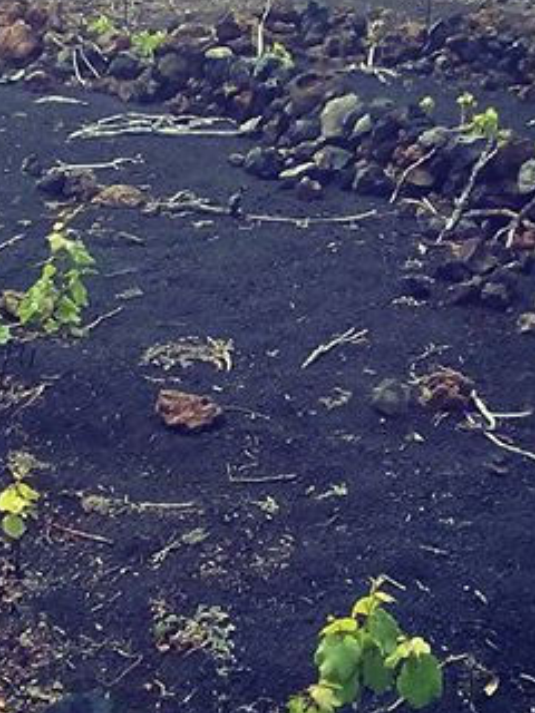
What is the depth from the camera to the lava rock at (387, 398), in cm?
588.7
